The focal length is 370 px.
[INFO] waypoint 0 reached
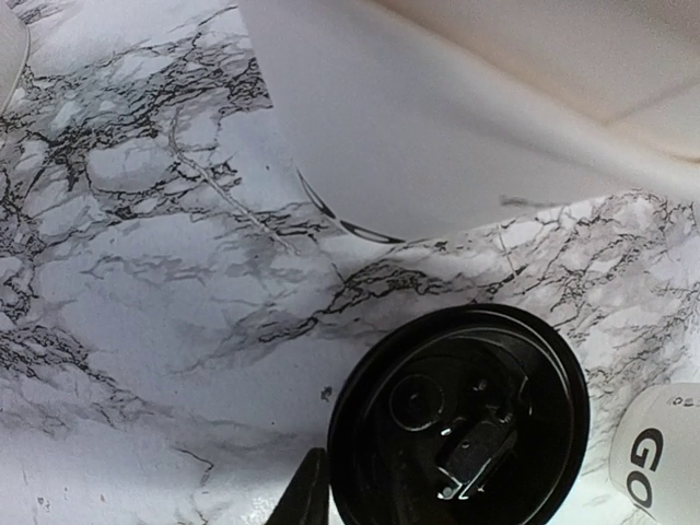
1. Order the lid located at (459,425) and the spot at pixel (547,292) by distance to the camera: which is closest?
The lid located at (459,425)
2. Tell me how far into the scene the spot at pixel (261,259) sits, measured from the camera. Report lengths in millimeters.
124 millimetres
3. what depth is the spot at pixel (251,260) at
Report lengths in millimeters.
124 millimetres
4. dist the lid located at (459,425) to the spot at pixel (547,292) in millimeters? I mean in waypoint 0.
66 millimetres
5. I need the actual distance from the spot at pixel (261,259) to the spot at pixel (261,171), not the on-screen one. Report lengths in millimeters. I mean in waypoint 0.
32 millimetres
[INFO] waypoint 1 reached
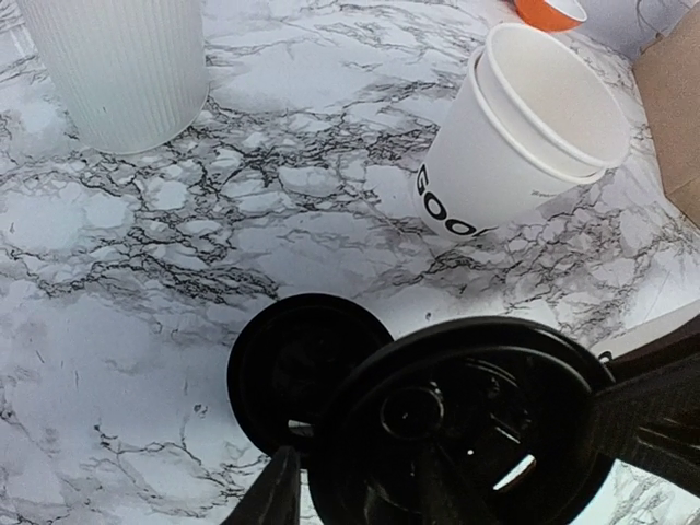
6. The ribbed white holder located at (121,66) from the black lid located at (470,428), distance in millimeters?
223 millimetres
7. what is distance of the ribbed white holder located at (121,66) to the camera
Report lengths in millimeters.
145 millimetres
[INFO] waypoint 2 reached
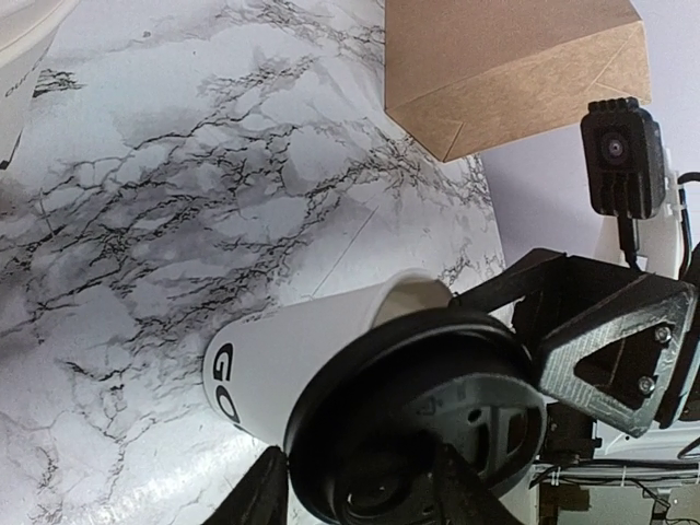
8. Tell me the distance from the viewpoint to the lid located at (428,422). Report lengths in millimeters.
85 millimetres
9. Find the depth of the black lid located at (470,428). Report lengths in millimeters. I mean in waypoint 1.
100 millimetres
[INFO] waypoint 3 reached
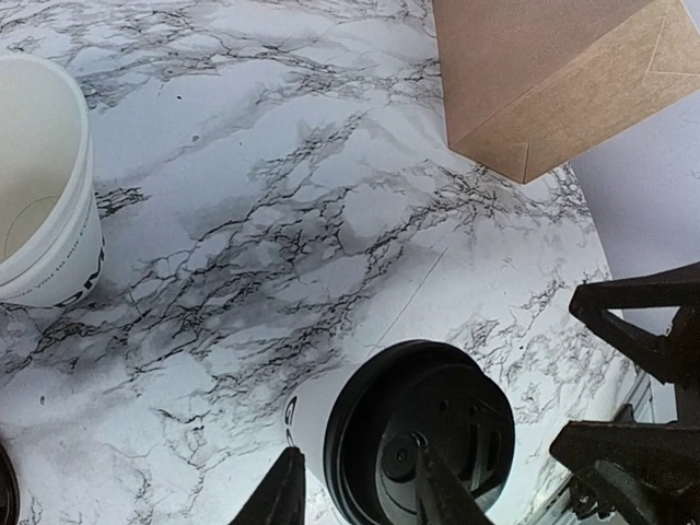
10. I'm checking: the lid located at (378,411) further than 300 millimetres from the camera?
No
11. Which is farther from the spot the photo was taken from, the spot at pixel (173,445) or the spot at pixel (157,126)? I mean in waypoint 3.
The spot at pixel (157,126)
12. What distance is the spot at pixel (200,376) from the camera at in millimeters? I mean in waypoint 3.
202 millimetres
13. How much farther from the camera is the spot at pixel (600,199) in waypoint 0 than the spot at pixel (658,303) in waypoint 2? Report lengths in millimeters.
45 millimetres
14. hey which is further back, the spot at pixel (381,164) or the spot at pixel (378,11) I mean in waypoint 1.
The spot at pixel (378,11)
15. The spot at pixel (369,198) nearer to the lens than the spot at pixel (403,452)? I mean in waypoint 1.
No
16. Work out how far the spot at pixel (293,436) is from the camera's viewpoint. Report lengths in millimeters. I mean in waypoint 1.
176 millimetres
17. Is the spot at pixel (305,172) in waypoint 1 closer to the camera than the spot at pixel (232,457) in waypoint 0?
No
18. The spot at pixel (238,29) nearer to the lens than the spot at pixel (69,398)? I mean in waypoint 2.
No
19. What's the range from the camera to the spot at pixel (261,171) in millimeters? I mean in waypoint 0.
128 millimetres
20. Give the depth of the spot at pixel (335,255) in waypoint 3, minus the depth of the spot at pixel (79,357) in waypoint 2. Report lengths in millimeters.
138 millimetres
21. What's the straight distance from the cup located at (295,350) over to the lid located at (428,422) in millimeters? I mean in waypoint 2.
55 millimetres
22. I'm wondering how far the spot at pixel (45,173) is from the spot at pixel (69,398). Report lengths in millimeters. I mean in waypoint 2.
100 millimetres
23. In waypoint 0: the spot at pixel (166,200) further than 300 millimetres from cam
No
